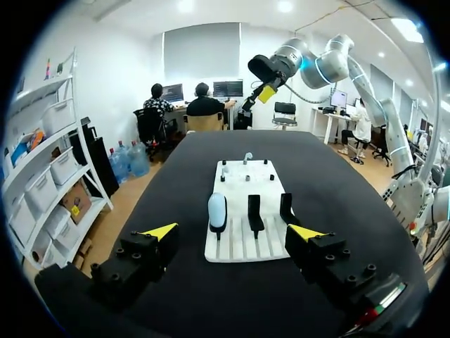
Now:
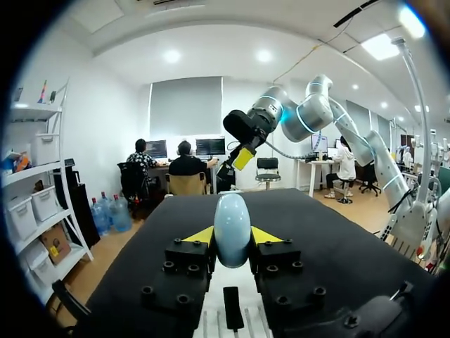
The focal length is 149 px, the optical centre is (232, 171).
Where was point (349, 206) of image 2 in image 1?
[359, 166]
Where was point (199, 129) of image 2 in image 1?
[216, 72]
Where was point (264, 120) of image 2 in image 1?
[285, 66]
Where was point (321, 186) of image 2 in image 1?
[336, 141]
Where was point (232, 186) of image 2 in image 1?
[248, 127]
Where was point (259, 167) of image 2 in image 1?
[276, 111]
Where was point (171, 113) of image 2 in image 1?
[186, 58]
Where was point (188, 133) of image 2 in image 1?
[204, 76]
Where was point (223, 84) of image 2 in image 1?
[241, 29]
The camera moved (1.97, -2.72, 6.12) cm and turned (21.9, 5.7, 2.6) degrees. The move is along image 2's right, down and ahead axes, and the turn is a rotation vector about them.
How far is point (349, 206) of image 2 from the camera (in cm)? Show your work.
Same point in image 1: (359, 166)
Lens distortion: too large to triangulate
Estimated depth ≈ 176.3 cm
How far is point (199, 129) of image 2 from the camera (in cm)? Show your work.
Same point in image 1: (216, 72)
Lens distortion: too large to triangulate
Estimated depth ≈ 271.0 cm
